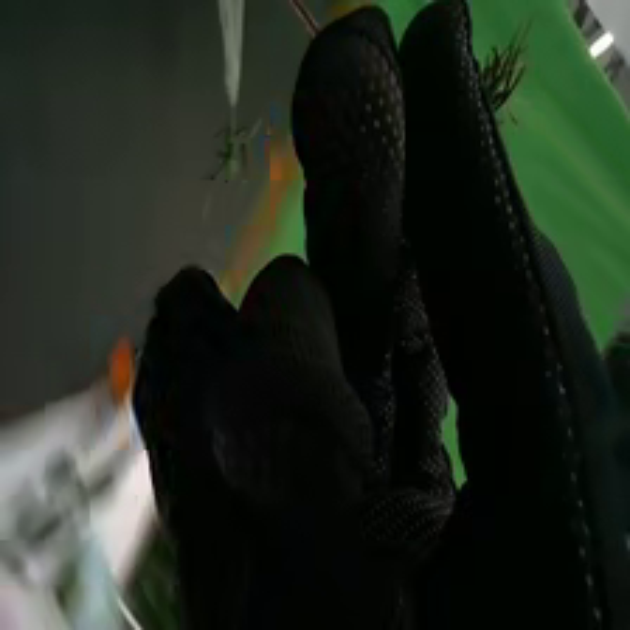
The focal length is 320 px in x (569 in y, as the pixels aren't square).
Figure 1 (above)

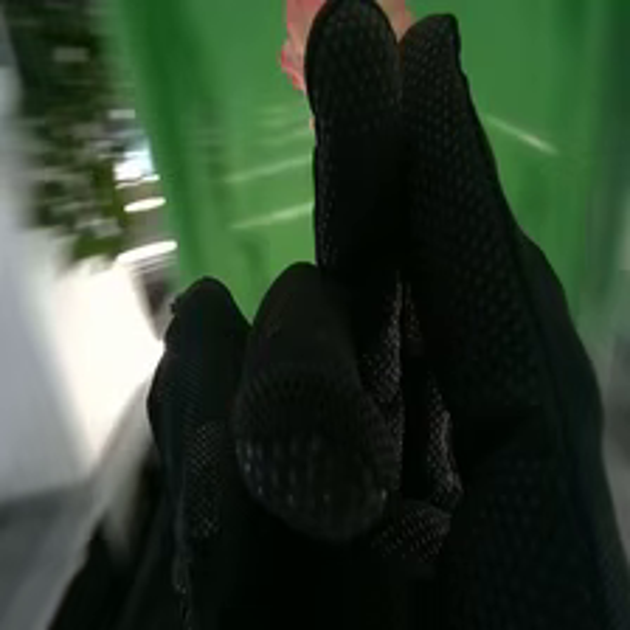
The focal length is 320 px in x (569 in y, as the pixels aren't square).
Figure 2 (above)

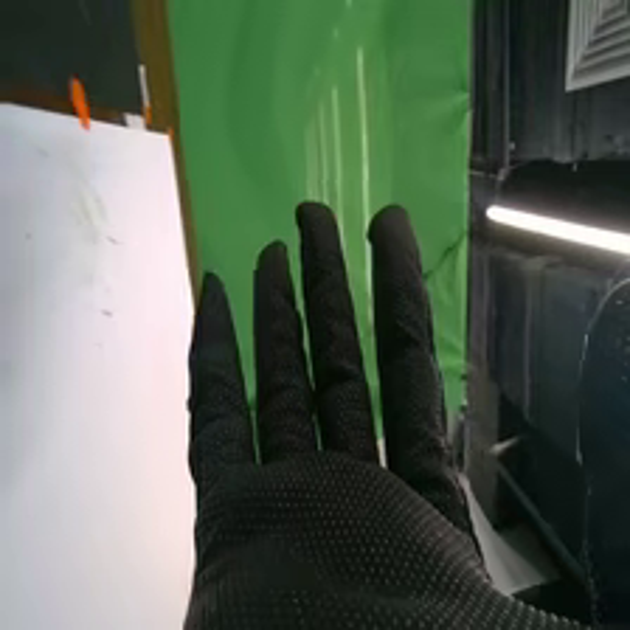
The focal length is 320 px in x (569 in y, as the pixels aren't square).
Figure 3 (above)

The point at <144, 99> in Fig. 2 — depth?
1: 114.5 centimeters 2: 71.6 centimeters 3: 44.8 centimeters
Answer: 1: 114.5 centimeters
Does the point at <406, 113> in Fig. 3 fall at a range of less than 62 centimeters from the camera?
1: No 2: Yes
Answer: 1: No
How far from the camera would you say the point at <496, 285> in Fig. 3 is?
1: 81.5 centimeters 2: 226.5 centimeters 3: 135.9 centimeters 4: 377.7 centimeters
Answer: 2: 226.5 centimeters
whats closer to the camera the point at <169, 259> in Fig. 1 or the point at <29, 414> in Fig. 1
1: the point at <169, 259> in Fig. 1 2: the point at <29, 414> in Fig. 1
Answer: 2: the point at <29, 414> in Fig. 1
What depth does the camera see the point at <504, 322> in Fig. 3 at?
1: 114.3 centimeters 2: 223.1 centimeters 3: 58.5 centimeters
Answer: 2: 223.1 centimeters
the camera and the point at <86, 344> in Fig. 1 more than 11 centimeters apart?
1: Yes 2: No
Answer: 1: Yes
